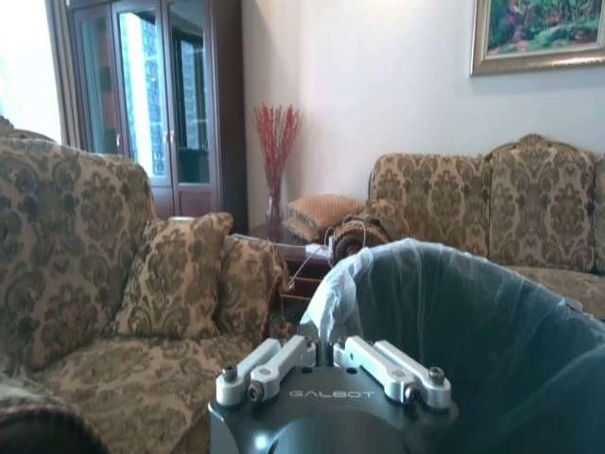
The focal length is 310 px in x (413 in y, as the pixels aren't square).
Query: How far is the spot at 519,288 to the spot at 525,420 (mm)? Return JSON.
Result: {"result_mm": 74}
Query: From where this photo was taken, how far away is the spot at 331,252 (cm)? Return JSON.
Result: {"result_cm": 172.3}
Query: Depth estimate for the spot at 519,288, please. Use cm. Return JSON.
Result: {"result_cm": 24.1}
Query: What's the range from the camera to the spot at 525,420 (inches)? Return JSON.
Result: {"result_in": 9.0}
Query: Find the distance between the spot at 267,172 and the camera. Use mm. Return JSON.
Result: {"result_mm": 2557}
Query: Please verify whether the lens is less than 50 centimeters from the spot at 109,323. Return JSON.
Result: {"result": false}
